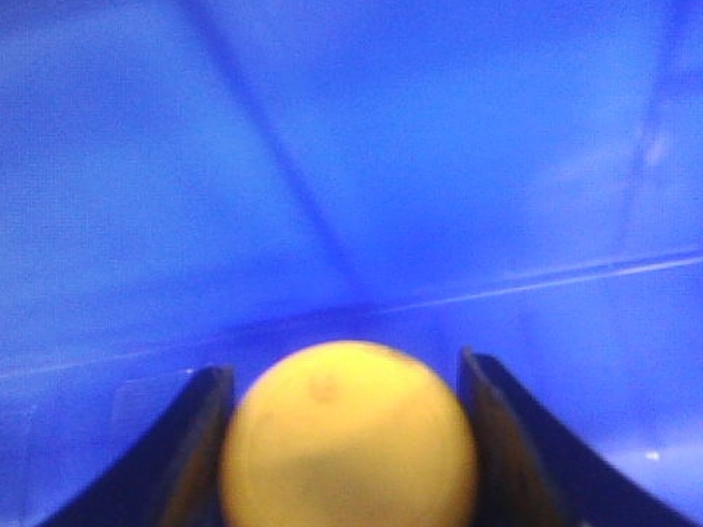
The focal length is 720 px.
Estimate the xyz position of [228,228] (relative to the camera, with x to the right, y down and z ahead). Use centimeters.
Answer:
(-2.5, -0.7, 14.4)

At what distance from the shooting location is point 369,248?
0.156 metres

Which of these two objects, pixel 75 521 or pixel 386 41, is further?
pixel 386 41

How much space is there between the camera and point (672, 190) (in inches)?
5.66

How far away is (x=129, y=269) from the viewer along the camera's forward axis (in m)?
0.156

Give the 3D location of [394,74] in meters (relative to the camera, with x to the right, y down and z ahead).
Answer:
(0.006, -0.028, 0.106)

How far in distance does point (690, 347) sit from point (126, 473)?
132mm

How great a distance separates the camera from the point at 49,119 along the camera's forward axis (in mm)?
110

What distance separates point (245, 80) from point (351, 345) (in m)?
0.043

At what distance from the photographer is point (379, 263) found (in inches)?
6.42

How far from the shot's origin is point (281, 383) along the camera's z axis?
103 millimetres

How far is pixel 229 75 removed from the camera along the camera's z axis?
0.341 ft

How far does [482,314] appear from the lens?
0.180 meters

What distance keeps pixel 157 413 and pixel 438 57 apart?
12.7 centimetres

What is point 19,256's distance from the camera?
0.147 meters

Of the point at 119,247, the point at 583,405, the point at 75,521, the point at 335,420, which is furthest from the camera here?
the point at 583,405

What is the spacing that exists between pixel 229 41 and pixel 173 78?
1.1cm

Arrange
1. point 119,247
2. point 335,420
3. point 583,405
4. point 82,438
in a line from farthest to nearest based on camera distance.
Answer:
point 82,438
point 583,405
point 119,247
point 335,420

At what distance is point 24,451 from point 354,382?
13.0cm

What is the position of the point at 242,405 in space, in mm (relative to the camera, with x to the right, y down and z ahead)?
(-16, 20, 104)

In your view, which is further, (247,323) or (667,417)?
(247,323)

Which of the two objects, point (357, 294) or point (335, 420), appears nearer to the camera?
point (335, 420)
